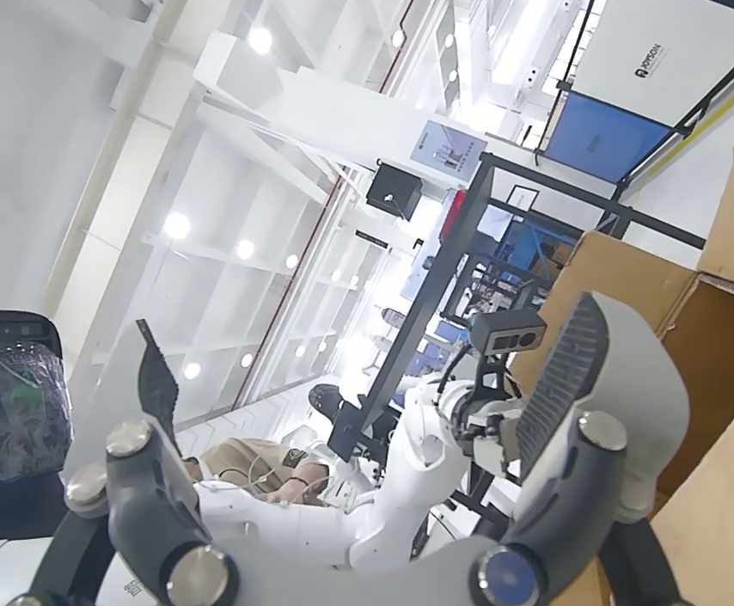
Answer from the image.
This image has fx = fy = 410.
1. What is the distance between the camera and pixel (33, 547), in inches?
I'd say 17.1 in.
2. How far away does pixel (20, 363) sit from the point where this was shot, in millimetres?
Close to 497 mm.
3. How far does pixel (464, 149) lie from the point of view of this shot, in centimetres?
The depth is 368.3 cm.
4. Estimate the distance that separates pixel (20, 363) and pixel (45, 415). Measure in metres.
Around 0.069 m.
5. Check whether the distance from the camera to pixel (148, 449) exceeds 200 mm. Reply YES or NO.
NO
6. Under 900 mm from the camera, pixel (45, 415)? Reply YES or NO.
YES
